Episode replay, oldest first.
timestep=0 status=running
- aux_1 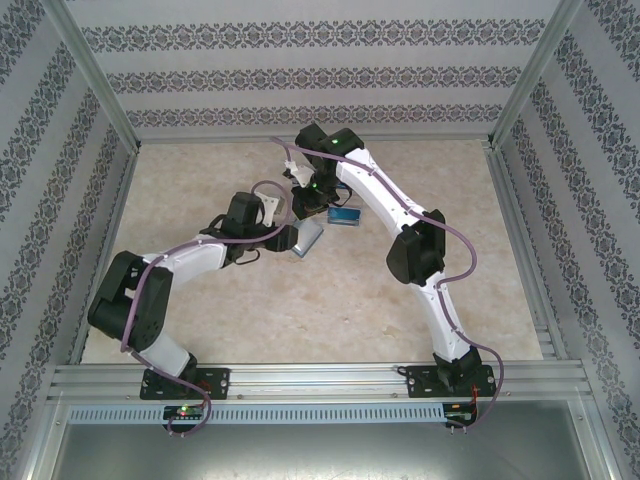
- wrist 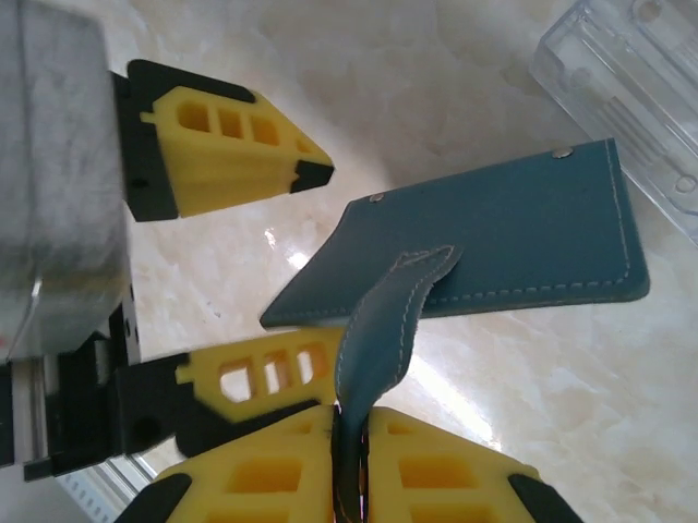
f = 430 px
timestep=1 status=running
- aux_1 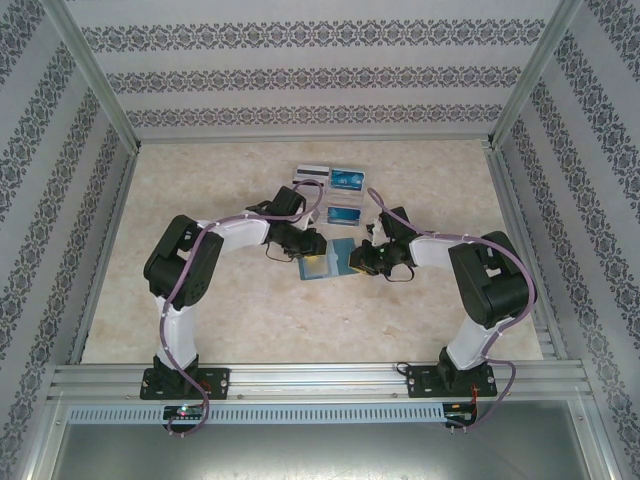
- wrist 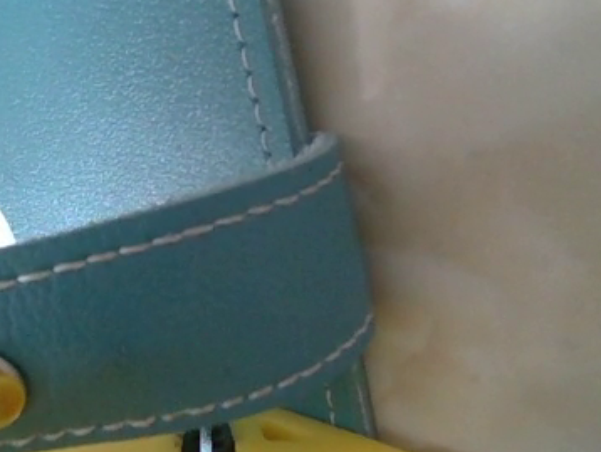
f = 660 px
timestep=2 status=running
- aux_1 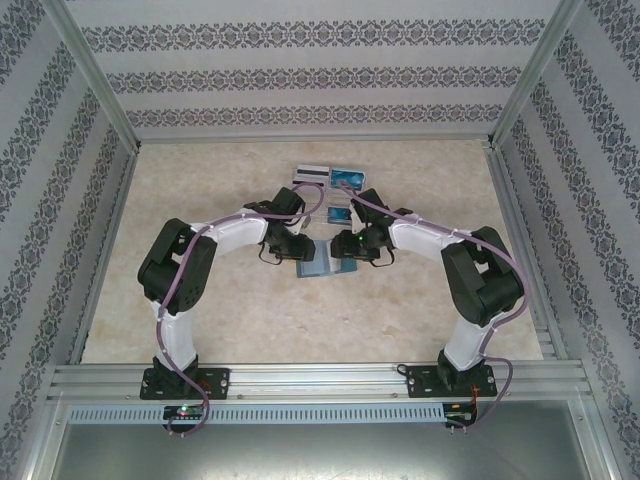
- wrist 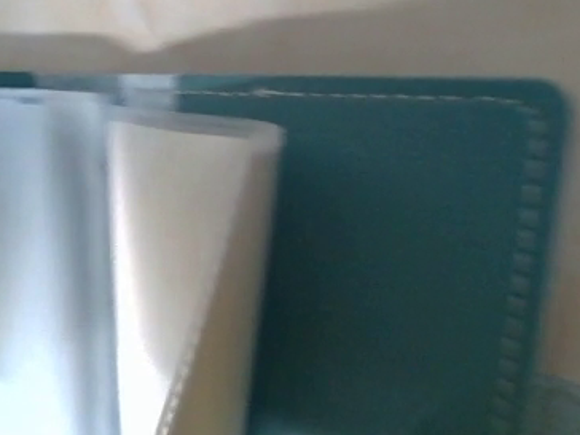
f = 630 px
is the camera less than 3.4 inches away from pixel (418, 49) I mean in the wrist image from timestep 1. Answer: yes
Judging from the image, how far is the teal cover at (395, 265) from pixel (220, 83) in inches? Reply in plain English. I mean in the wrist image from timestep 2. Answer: Straight-line distance, the teal cover at (395, 265) to pixel (220, 83): 1.5 inches.
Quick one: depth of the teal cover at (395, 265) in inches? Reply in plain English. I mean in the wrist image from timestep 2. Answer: Relative to the camera, the teal cover at (395, 265) sits at a depth of 3.6 inches.
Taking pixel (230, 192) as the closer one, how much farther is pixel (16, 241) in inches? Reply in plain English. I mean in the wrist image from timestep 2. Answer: With pixel (230, 192) set to zero depth, pixel (16, 241) sits at 1.0 inches.
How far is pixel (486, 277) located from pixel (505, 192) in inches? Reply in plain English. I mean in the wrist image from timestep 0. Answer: The real-world distance between pixel (486, 277) and pixel (505, 192) is approximately 1.8 inches.
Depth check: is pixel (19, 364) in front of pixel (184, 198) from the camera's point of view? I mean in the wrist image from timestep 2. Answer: no
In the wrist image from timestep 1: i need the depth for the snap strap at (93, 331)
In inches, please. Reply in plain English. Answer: Relative to the camera, the snap strap at (93, 331) sits at a depth of 2.2 inches.
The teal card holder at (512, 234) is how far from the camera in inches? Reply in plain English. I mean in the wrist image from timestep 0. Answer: The estimated depth of the teal card holder at (512, 234) from the camera is 4.5 inches.
